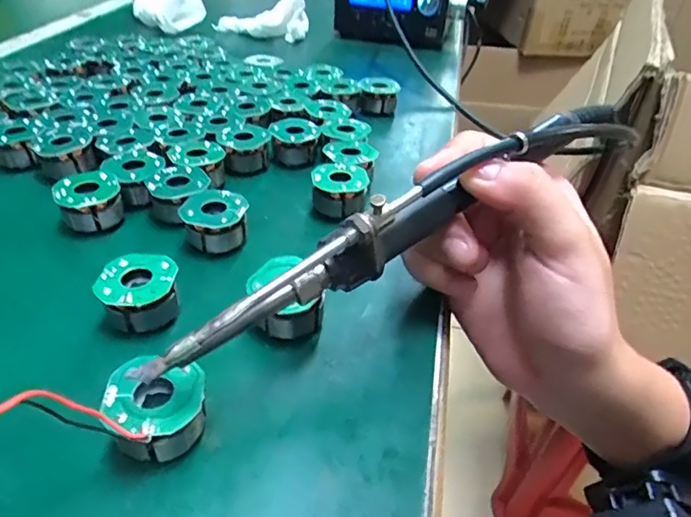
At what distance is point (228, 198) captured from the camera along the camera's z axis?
0.26 meters

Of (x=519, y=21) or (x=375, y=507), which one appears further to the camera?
(x=519, y=21)

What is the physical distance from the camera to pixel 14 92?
34.4cm

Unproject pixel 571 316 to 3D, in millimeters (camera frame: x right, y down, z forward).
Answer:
(78, 20, 178)

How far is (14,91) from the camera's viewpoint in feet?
1.13

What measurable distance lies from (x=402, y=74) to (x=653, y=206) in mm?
244

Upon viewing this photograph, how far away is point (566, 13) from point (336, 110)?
1.55 meters

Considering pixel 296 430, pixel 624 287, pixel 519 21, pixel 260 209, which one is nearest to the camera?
pixel 296 430

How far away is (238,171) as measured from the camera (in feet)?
1.02

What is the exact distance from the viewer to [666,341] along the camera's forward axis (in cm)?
43.7

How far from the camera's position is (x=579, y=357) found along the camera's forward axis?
18.1 centimetres

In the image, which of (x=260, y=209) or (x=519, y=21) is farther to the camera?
(x=519, y=21)

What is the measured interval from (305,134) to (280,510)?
0.23 metres

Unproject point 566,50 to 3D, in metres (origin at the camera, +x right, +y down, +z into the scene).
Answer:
(0.685, -0.645, 1.593)

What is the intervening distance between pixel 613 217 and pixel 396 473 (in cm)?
40.5

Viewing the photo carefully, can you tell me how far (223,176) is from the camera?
12.00 inches

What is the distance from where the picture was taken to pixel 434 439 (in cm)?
17.9

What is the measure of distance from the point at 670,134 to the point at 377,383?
34.2 centimetres

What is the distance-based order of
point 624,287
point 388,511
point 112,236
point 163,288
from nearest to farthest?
point 388,511 → point 163,288 → point 112,236 → point 624,287

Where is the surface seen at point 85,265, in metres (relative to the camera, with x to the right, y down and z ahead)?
(-0.123, 0.003, 0.242)

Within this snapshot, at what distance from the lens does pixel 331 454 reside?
0.17 metres

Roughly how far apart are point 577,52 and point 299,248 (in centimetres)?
166.3
